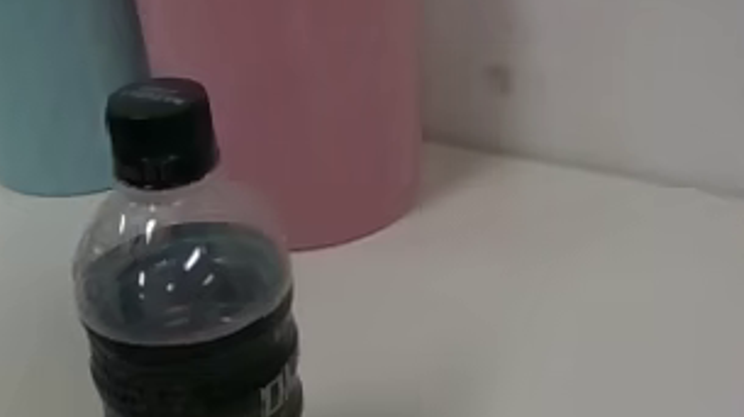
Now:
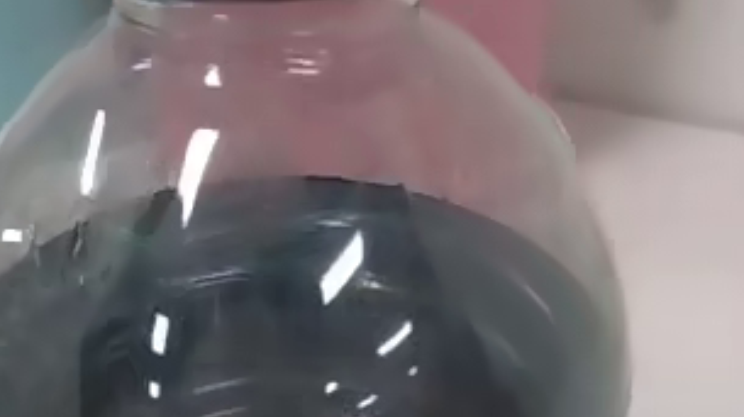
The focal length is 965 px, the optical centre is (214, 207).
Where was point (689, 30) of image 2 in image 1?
[520, 98]
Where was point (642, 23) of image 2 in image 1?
[491, 94]
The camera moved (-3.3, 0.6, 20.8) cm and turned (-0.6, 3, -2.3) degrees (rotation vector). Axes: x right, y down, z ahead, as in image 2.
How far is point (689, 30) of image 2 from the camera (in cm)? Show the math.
Same point in image 1: (520, 98)
Lens distortion: small
With the camera's turn undone = (520, 98) rotated by (0.6, -3, 2.3) degrees = (470, 101)
Shift in x = 470 - 689 = -219 px
Pixels from centre = 470 - 214 = 256 px
Depth = (focal length * move right - pixels from centre * move ahead) / shift = (965 * (-3.3) - 256 * 20.8) / (-219) = (-3184.5 - 5324.8) / (-219) = -8509.3 / (-219) = 38.9 cm
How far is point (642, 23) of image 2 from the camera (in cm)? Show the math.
Same point in image 1: (491, 94)
Lens distortion: small
With the camera's turn undone = (491, 94) rotated by (0.6, -3, 2.3) degrees = (442, 95)
Shift in x = 442 - 642 = -200 px
Pixels from centre = 442 - 214 = 228 px
Depth = (focal length * move right - pixels from centre * move ahead) / shift = (965 * (-3.3) - 228 * 20.8) / (-200) = (-3184.5 - 4742.4) / (-200) = -7926.9 / (-200) = 39.6 cm
